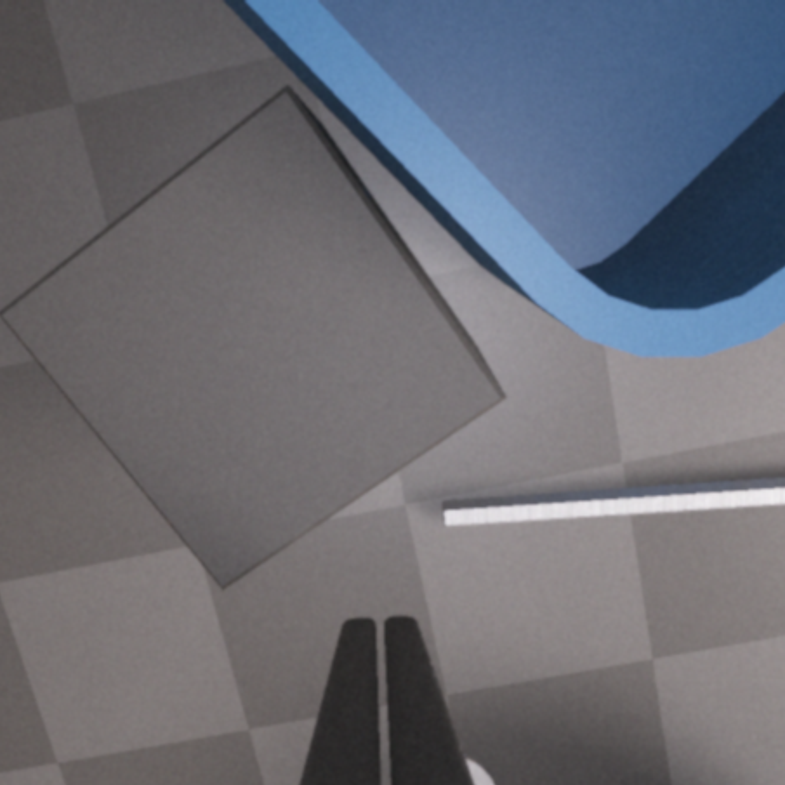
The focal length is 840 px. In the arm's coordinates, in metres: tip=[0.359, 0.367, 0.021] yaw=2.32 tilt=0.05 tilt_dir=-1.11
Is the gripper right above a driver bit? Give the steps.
Driver bit: pixel (643, 501)
Going straight down, the gripper lands at: (386, 513)
Gap right in the picture ≈ 0.049 m
Gap up in the picture ≈ 0.002 m
Picture right, in the arm's axes = (cos(yaw), sin(yaw)) = (cos(2.32), sin(2.32)) = (-0.681, 0.732)
Picture up, in the arm's axes = (-sin(yaw), cos(yaw)) = (-0.732, -0.681)
Move = gap right * picture right + gap up * picture up = 0.049 * (-0.681, 0.732) + 0.002 * (-0.732, -0.681) = (-0.035, 0.035) m
Goal = tip + move = (0.359, 0.367) + (-0.035, 0.035) = (0.324, 0.402) m
Length of the move = sqrt((-0.035)^2 + 0.035^2) = 0.049 m
Lined up (within 0.02 m)? 0.049 >= 0.02, so no
